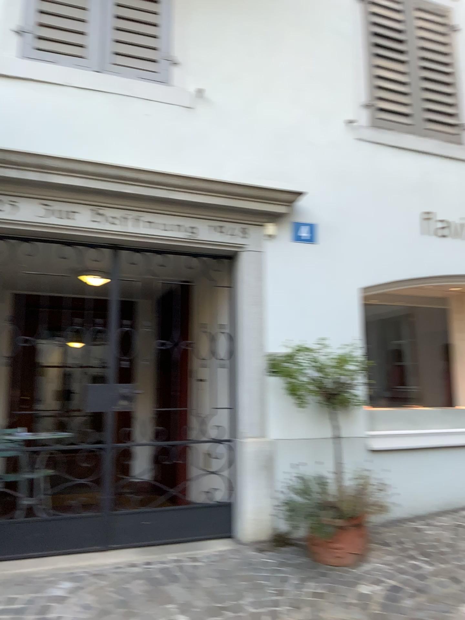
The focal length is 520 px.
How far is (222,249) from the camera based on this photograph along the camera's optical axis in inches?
142

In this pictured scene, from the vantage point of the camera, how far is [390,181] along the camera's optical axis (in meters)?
4.12

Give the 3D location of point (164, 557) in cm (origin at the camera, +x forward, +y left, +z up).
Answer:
(315, 41, -154)

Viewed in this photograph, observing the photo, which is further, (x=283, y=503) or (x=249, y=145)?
(x=249, y=145)

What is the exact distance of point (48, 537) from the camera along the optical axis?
3094 mm

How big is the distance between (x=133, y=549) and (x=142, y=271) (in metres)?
2.15

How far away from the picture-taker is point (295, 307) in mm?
3686

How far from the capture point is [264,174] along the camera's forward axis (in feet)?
12.4

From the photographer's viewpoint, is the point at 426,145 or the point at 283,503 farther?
the point at 426,145

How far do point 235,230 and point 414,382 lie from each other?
6.07ft

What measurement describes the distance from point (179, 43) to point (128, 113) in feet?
2.36

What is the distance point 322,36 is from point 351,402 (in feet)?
9.51

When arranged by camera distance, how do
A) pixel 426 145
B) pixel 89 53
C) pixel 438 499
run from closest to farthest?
1. pixel 89 53
2. pixel 438 499
3. pixel 426 145

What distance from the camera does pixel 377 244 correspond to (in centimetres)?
399

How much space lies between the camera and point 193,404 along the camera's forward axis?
486 centimetres

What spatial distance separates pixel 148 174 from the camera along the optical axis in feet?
10.9

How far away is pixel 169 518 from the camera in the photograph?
334 cm

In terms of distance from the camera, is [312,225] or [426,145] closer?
[312,225]

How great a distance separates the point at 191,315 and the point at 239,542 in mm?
2193

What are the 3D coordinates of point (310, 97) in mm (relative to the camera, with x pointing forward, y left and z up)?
(4027, -610, 1605)

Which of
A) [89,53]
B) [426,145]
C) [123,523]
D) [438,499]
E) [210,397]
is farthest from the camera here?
[210,397]

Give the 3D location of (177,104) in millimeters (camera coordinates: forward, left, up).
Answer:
(3646, 385, 1402)

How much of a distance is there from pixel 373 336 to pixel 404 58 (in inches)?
95.4
